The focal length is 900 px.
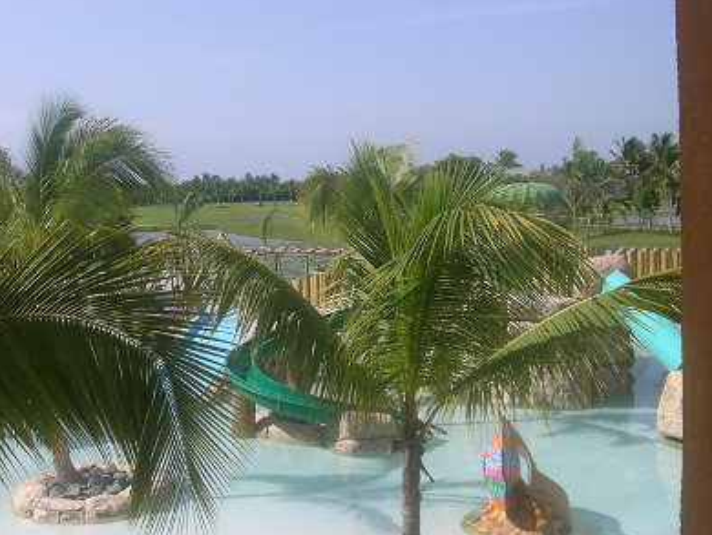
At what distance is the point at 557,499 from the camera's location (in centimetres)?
1014

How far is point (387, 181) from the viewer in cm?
697

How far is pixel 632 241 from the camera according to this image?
127ft

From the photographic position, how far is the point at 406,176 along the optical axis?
1082 cm

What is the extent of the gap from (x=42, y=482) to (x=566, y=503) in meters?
6.55

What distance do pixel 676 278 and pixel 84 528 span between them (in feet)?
25.4

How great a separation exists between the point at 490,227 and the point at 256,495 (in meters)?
7.37

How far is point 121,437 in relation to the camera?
3612 millimetres

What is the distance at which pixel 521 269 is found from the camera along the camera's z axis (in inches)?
233

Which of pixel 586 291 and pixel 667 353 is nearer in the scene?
pixel 586 291

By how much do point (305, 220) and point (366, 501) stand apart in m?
5.38

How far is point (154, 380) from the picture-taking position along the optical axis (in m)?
3.62

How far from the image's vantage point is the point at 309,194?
599 inches

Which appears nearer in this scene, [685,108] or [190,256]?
[685,108]

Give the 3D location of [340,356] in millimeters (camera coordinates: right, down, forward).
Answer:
(-113, 622, 6308)

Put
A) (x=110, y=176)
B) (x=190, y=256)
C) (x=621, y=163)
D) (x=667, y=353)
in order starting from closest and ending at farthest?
(x=190, y=256) < (x=110, y=176) < (x=667, y=353) < (x=621, y=163)

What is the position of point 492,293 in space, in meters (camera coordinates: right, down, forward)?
(0.97, 0.18, 6.55)

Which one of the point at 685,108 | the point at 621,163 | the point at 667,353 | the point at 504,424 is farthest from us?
the point at 621,163

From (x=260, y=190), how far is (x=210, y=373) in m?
14.5

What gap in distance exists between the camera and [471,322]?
6555 mm

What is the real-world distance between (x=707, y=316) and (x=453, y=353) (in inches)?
196

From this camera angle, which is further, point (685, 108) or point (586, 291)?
point (586, 291)

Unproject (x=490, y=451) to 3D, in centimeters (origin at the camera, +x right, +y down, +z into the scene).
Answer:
(137, 189, 949)
